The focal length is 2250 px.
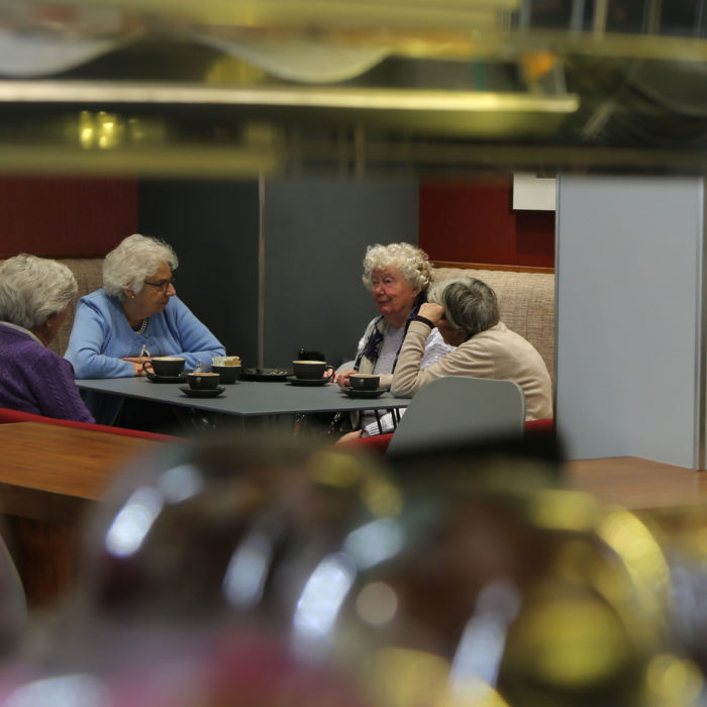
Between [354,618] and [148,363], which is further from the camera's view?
[148,363]

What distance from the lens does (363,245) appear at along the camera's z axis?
13485mm

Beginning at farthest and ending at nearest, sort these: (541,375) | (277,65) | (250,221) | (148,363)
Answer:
(250,221) → (148,363) → (541,375) → (277,65)

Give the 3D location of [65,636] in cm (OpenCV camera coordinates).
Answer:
(-6, 6, 46)

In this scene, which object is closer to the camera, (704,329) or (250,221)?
(704,329)

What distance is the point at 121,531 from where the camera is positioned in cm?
56

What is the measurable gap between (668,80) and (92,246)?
1369 cm

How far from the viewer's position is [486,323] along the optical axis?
323 inches

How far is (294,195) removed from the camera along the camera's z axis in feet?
42.5

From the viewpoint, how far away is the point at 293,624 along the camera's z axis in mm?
437

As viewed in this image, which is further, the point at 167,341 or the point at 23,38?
the point at 167,341

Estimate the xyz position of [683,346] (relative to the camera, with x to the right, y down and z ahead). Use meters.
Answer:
(0.66, -0.01, 4.48)

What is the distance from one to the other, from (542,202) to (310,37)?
12.2m

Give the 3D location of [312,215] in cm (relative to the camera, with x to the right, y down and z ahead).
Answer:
(-24, -80, 1313)

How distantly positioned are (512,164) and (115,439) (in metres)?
4.47

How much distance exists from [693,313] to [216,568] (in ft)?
13.1

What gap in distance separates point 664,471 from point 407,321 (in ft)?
17.4

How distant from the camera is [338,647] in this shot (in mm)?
415

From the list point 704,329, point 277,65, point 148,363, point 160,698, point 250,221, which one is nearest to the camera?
point 160,698

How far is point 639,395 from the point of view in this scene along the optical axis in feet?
15.5

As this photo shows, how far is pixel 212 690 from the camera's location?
379mm

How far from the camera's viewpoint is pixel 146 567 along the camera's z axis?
53cm

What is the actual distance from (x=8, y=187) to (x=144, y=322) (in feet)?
11.3
